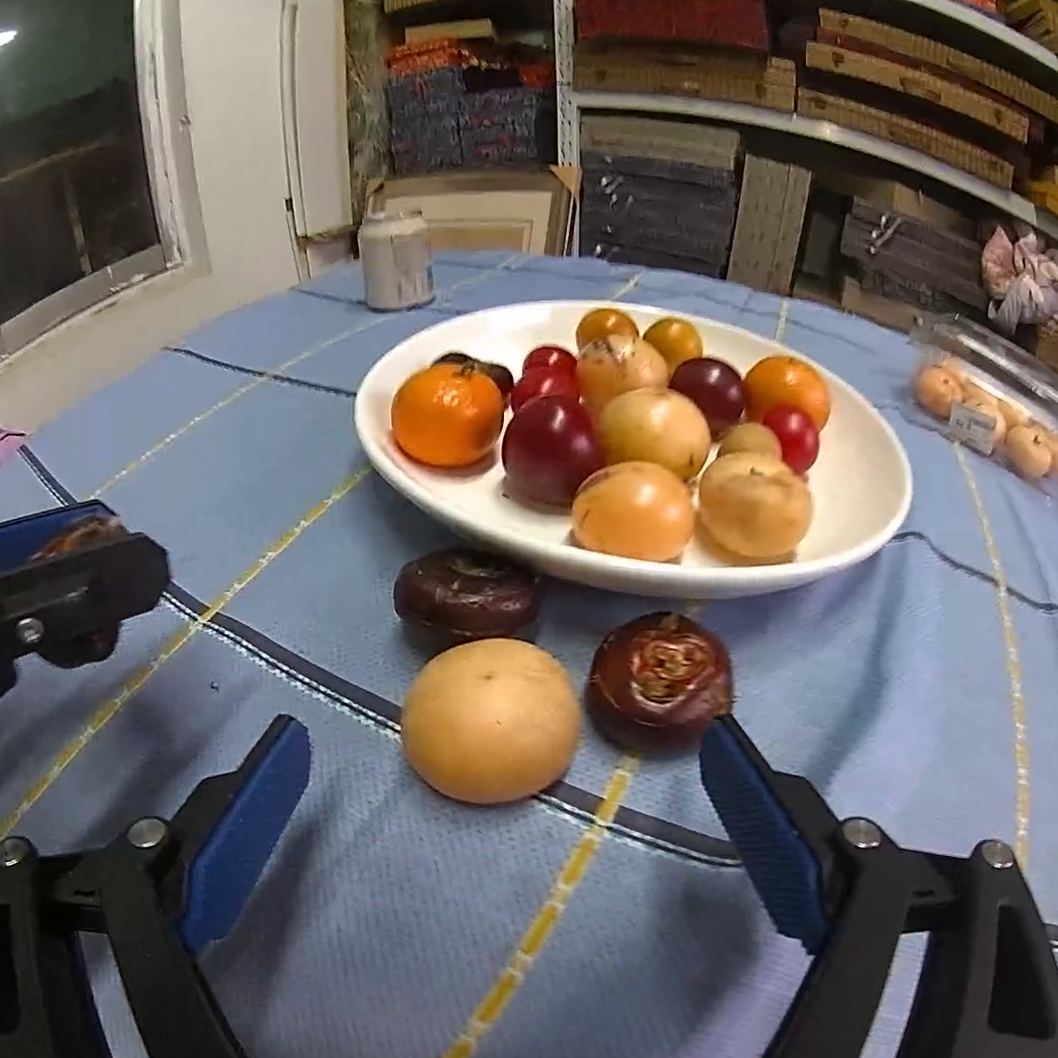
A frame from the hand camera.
1. After a quarter turn counterclockwise, is the chestnut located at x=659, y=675 above or below the large round tan fruit located at x=489, y=723?
above
2. A vertical line sweeps across the photo from left to right. Which does it reach last, the chestnut or the large round tan fruit located at x=489, y=723?
the chestnut
